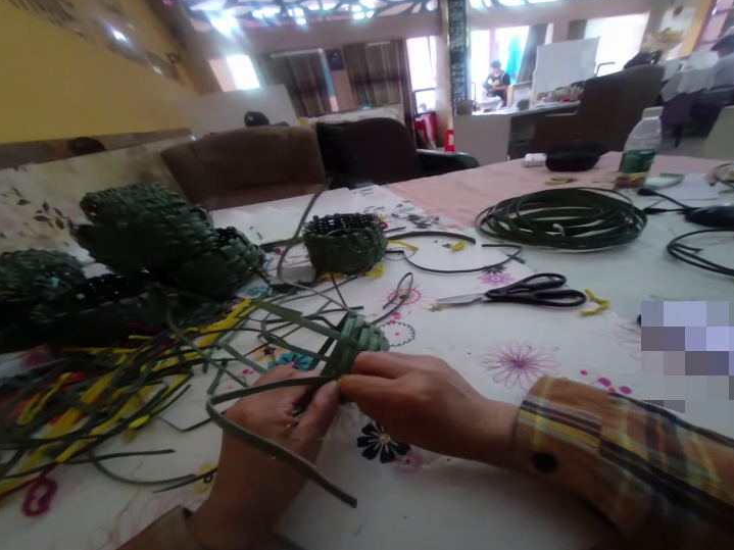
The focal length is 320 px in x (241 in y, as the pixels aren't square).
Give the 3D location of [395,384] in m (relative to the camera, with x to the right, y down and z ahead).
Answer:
(0.019, 0.094, 0.202)

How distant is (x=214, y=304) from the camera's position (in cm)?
57.9

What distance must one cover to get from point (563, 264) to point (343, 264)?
0.371 m

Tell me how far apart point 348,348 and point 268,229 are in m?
0.684

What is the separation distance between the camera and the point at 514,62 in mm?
5221

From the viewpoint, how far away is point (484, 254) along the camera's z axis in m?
0.571

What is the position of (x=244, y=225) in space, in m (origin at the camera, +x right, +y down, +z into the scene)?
(-0.327, -0.175, 0.891)

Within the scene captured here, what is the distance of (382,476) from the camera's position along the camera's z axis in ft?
0.823

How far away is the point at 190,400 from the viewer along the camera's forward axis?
0.372 metres

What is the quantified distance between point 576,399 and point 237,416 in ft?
0.828

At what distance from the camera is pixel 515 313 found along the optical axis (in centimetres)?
40.5

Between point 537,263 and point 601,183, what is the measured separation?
0.563 metres

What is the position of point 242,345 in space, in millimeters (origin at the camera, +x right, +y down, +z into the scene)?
(-184, 140, 482)

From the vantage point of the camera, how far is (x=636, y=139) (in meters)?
0.700

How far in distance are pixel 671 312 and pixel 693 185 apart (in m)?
0.676

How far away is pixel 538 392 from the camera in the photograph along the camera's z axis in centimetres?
24.6

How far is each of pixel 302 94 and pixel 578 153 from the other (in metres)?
5.434

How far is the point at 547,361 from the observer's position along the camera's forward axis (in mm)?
328
